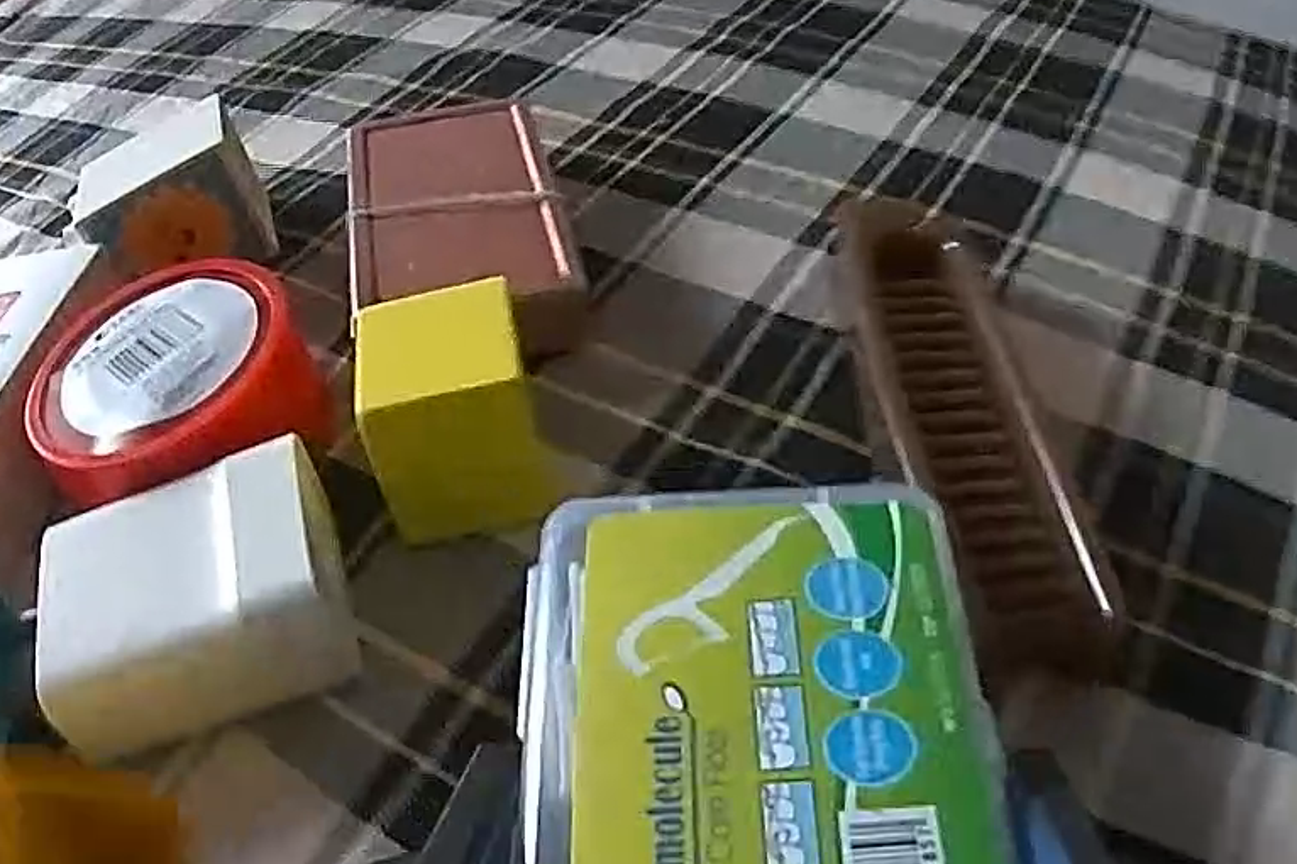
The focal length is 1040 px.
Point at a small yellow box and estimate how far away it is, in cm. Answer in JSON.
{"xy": [442, 400], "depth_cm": 14.1}
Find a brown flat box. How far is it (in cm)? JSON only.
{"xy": [461, 224], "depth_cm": 18.7}
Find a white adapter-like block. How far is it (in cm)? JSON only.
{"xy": [185, 615], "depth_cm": 12.6}
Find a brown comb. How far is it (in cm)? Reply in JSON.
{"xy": [974, 436], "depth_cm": 15.3}
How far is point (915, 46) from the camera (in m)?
0.270
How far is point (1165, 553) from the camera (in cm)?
15.5
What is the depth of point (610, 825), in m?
0.098
